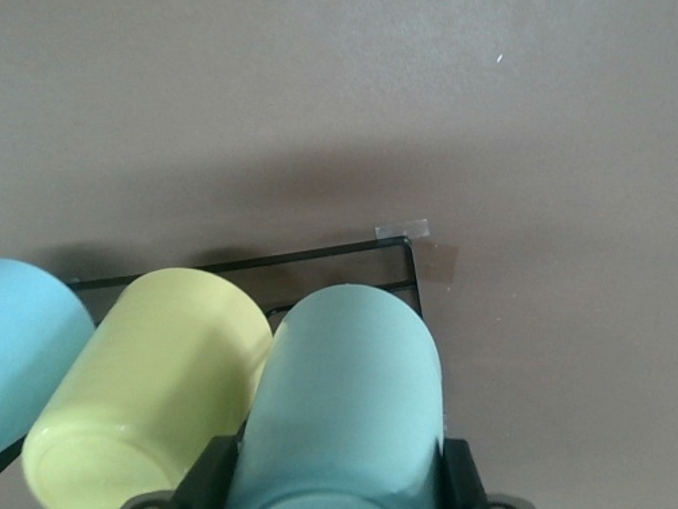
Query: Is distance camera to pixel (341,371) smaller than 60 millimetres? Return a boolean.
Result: false
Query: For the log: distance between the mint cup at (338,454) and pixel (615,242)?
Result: about 239 millimetres
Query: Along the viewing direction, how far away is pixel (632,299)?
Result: about 298 millimetres
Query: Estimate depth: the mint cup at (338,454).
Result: about 119 millimetres
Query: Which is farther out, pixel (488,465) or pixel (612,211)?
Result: pixel (488,465)
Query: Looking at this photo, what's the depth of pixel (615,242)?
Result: about 289 millimetres
